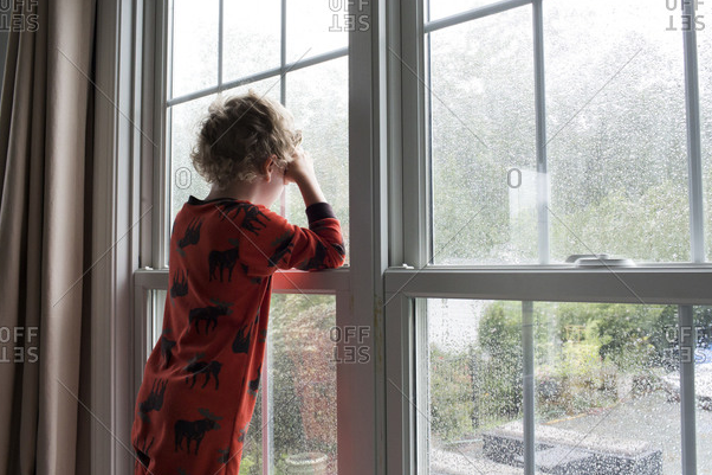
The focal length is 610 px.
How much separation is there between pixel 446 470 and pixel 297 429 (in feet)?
1.16

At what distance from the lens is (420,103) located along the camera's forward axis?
1113 mm

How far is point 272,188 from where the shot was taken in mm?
1200

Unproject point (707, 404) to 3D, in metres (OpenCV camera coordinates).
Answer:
(0.46, 0.22, 0.79)

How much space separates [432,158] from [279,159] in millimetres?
283

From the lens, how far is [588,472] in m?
0.90

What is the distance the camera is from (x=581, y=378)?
89 cm

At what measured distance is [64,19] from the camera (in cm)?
162

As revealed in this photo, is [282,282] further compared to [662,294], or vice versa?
[282,282]

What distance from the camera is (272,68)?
4.50 ft

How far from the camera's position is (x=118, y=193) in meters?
1.61

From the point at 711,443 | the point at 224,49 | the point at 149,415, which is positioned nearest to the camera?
the point at 711,443

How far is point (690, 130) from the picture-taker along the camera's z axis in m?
0.84

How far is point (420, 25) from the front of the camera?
1126 millimetres

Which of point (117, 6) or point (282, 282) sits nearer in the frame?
point (282, 282)

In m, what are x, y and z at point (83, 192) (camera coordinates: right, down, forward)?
(-0.74, -0.12, 1.66)

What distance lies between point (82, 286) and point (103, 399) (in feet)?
1.00

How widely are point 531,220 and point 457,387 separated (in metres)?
0.31

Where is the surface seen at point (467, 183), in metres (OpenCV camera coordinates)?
(0.19, -0.09, 1.05)

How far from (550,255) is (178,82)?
43.8 inches

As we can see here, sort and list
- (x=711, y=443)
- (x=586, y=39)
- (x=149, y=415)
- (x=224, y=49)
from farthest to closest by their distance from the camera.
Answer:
(x=224, y=49), (x=149, y=415), (x=586, y=39), (x=711, y=443)

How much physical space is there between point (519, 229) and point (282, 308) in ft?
1.83

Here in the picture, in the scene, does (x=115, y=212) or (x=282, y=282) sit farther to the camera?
(x=115, y=212)
